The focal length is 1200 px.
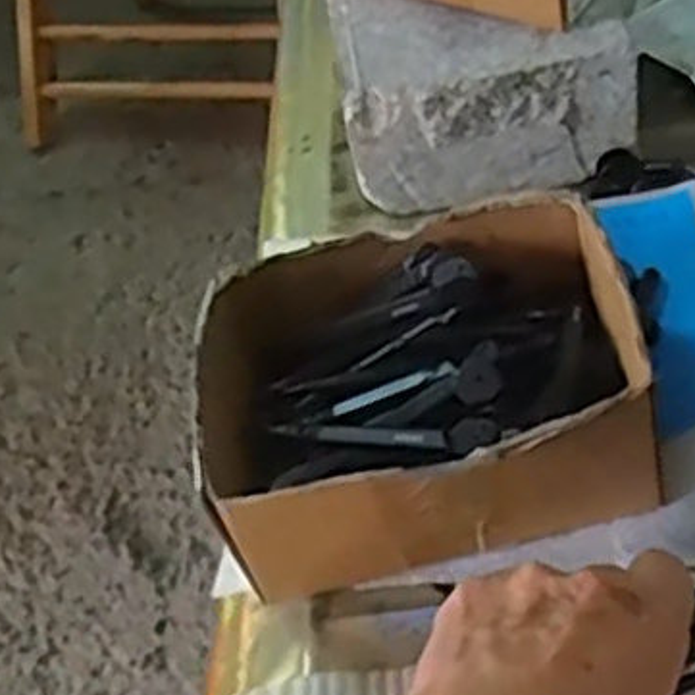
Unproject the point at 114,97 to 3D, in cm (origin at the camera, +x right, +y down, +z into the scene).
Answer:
(-31.1, -33.6, 162.5)

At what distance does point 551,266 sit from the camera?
0.511 metres

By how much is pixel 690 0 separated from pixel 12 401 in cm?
87.4

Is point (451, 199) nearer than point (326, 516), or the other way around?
point (326, 516)

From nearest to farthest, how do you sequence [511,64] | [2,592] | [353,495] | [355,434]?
[353,495], [355,434], [511,64], [2,592]

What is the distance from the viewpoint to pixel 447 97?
549mm

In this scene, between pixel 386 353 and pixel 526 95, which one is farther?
pixel 526 95

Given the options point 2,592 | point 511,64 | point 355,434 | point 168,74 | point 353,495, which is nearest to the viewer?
point 353,495

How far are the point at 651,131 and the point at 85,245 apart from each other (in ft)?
3.109

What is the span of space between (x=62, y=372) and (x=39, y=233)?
0.775ft

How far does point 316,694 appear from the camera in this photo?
17.21 inches

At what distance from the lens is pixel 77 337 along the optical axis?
4.435 ft

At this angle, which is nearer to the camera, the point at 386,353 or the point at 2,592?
the point at 386,353

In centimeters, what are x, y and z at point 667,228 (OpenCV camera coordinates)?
(14.6, -5.4, 53.5)

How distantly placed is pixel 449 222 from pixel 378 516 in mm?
138

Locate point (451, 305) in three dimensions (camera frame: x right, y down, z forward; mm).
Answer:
(41, -17, 477)

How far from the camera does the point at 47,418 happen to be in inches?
50.65

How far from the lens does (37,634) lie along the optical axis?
112.1 centimetres

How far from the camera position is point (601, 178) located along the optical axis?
58.1 cm

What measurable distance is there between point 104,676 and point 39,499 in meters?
0.214

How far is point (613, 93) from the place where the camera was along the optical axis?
558 millimetres

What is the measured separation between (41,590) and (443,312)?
0.776m

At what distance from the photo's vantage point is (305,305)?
1.628 feet
